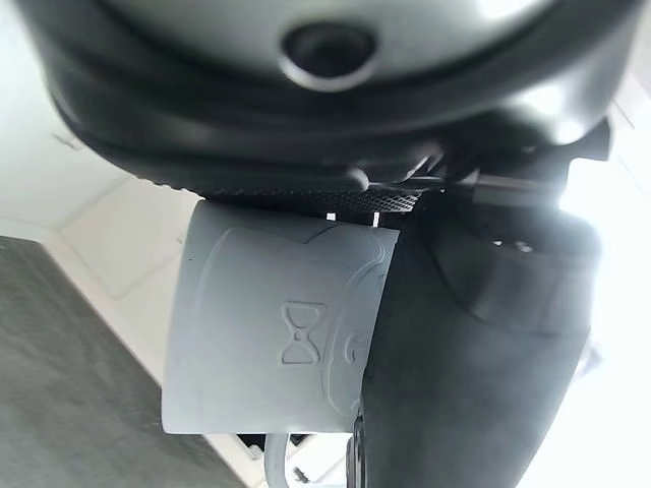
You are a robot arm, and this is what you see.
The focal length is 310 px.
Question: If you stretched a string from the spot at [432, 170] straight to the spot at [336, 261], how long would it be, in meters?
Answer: 0.039 m.

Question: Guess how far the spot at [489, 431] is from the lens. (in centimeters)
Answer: 6.9 cm.

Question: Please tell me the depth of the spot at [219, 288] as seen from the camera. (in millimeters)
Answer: 85 mm.

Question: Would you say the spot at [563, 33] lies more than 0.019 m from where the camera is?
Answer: Yes.

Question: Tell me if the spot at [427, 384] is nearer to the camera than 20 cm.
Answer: Yes.

